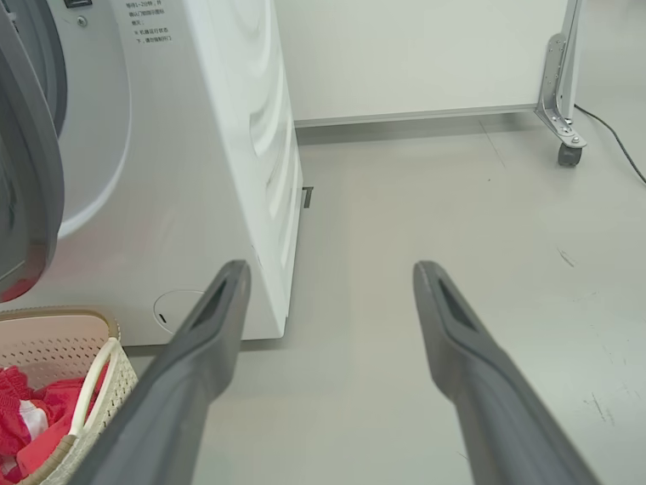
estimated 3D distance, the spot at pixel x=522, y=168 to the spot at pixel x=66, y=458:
0.93 m
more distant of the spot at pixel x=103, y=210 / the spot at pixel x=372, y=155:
The spot at pixel x=372, y=155
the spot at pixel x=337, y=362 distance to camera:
0.56 m
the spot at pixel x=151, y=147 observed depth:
0.39 m
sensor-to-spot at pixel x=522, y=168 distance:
0.90 m
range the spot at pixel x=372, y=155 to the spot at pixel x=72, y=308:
0.74 m
